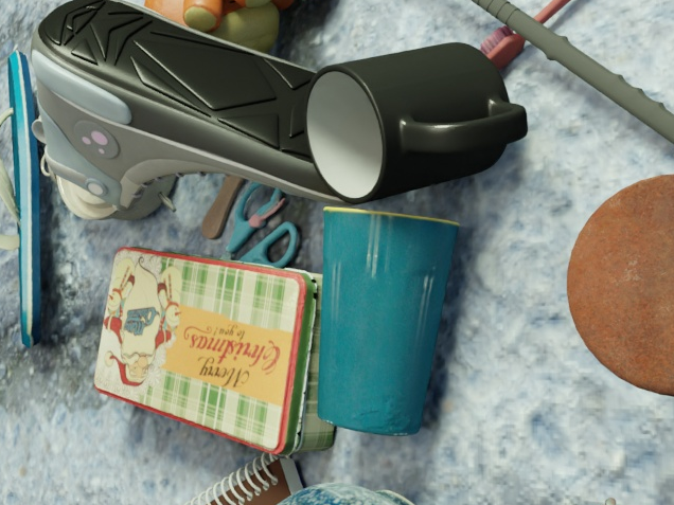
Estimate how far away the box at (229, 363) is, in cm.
67.0
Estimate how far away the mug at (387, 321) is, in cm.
56.0
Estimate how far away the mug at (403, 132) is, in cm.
53.5
